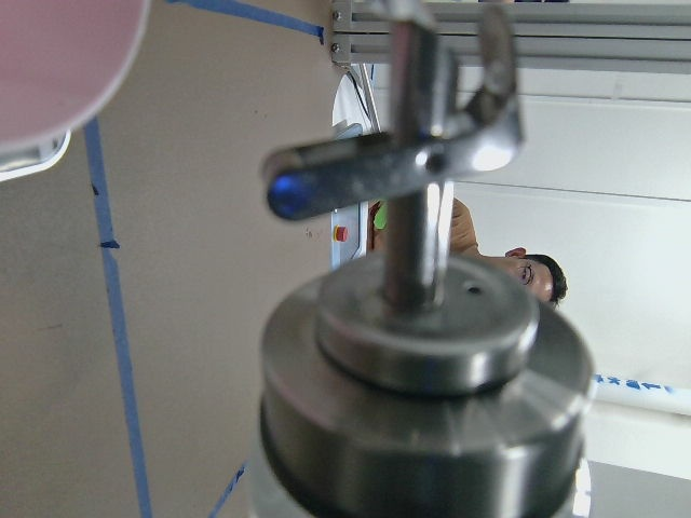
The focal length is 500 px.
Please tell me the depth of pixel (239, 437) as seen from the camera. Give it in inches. 18.1 inches.
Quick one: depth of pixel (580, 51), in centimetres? Looks like 51.4 centimetres.
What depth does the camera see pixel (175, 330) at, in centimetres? Roughly 33.5 centimetres from the viewpoint.
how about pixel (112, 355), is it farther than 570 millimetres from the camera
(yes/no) No.
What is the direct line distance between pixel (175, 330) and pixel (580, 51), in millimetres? Approximately 477 millimetres.
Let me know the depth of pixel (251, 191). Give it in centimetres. 42.0 centimetres or so.
